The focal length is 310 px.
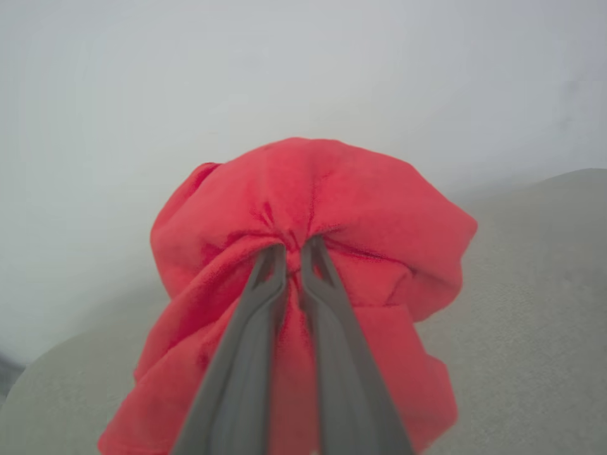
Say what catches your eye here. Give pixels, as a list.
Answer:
- garment (315, 196)

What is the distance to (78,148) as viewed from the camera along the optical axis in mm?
363

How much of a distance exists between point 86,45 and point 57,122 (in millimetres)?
95

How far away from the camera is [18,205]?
0.383 meters

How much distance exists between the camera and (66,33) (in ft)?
0.973

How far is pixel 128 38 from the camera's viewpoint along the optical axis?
0.314m

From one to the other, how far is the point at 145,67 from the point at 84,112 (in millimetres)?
88

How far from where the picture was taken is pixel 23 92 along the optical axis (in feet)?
1.039

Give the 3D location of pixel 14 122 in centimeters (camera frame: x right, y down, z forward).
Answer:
(-31.9, -11.6, 32.9)

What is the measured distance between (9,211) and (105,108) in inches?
7.53

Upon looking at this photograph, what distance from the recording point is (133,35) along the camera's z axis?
314 millimetres

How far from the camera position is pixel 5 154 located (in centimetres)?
34.4

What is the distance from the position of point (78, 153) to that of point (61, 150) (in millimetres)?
18

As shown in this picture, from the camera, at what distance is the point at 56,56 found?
30.7cm

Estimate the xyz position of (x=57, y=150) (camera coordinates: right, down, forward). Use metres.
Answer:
(-0.290, -0.091, 0.358)
